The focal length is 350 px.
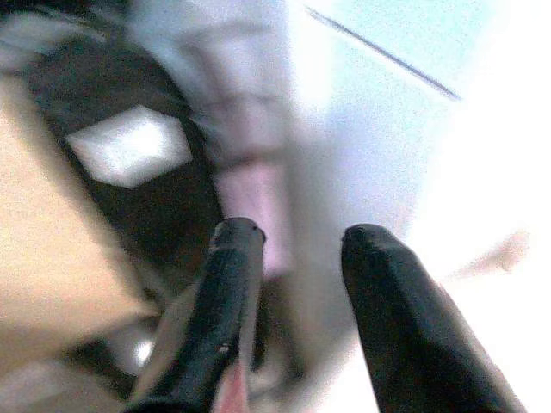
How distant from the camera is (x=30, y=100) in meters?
0.22

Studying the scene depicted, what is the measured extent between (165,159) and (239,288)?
9.52 inches

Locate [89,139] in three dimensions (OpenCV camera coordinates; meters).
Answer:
(-0.132, -0.044, 0.246)

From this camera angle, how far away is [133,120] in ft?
0.84

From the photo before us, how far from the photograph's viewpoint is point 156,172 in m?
0.29

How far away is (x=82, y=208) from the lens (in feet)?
0.90

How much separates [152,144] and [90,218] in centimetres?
8.1

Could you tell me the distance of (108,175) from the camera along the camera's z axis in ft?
0.88

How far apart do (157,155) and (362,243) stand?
231mm

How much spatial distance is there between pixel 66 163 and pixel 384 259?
0.25m

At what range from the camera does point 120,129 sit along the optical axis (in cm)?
25.3

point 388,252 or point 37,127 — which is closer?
point 388,252

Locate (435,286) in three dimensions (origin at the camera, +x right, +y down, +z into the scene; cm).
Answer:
(3.1, 1.7, 6.8)

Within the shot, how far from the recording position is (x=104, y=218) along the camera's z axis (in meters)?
0.29

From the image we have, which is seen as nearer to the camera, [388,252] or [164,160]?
[388,252]

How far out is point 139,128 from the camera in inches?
10.25

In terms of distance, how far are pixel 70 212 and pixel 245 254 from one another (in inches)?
9.81

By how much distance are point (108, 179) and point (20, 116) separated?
0.07 m

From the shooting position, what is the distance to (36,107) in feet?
0.73

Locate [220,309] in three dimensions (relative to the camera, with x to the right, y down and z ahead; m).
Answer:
(-0.009, 0.018, 0.060)
